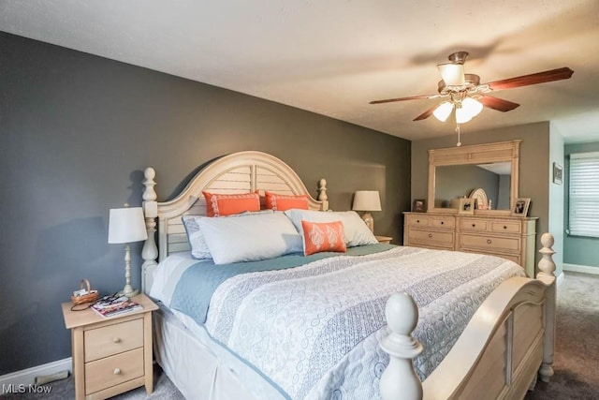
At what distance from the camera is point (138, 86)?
2.52 metres

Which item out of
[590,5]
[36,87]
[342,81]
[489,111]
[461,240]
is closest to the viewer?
[590,5]

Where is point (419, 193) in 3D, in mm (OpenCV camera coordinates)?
(2022, -110, 5266)

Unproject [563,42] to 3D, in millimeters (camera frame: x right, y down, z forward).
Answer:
(1731, -1030, 2051)

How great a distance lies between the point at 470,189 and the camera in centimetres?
461

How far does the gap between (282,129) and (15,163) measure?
2272 millimetres

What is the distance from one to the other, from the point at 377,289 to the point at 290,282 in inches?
17.1

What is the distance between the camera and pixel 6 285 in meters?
2.00

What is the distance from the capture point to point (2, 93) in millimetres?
1992

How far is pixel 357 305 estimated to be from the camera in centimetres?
128

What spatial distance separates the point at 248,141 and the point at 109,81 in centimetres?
126

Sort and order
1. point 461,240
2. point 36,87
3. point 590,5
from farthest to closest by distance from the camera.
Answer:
point 461,240 > point 36,87 > point 590,5

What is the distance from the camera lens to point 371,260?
87.3 inches

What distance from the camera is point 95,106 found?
2.32 meters

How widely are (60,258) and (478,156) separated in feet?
16.4

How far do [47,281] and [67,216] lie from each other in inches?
17.7

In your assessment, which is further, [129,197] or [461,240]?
[461,240]

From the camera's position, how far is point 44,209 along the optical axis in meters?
2.12

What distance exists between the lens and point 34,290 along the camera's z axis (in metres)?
2.09

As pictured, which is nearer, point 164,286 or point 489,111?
point 164,286

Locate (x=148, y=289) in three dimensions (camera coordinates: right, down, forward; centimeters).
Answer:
(-117, 70, 243)

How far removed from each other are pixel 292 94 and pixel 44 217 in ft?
7.49
